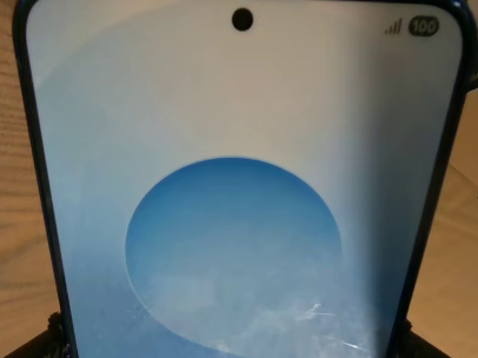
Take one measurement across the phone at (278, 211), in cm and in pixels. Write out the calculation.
Physical span ~ 7.3 cm
Edges: (45, 211), (432, 211)
Apparent span = 432 - 45 = 387 px
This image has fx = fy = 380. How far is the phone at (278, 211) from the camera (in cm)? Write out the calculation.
Depth = focal length * physical span / apparent span = 380 * 7.3 / 387 = 7.2 cm
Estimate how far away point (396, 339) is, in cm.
8.2
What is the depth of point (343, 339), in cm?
8.2
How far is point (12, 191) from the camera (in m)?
0.175
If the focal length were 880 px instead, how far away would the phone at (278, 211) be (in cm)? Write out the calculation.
Depth = focal length * physical span / apparent span = 880 * 7.3 / 387 = 16.6 cm
